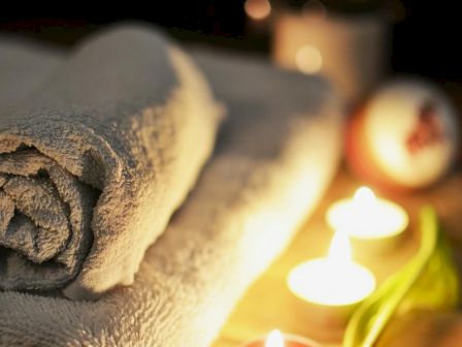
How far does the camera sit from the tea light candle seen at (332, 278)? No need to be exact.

50 centimetres

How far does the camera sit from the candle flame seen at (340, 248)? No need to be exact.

50 centimetres

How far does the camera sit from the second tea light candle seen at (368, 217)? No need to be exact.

55 centimetres

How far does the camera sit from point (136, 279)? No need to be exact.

44 centimetres

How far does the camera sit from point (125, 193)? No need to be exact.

42 centimetres

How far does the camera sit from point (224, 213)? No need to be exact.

49 centimetres

